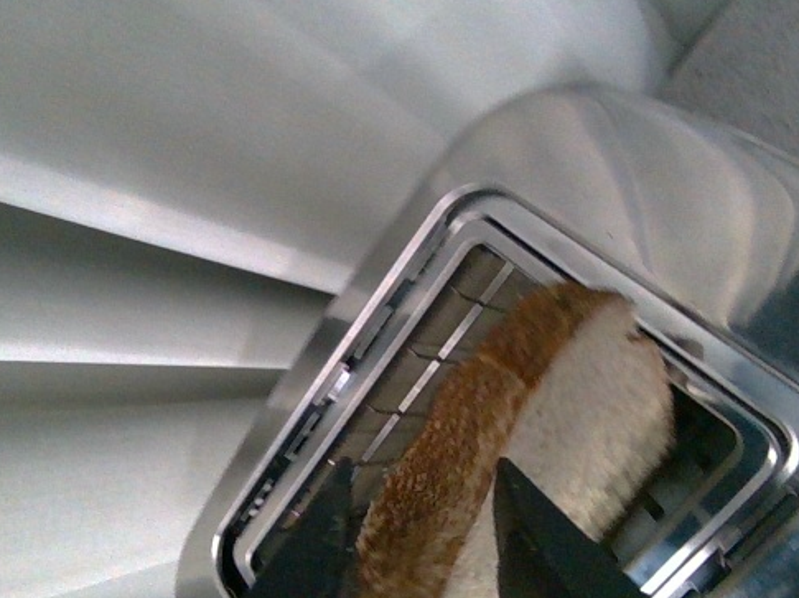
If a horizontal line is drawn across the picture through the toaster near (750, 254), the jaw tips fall below it.
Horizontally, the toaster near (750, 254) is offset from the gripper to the right.
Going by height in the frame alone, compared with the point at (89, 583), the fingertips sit higher.
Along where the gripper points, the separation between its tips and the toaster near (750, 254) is 6.7 centimetres.
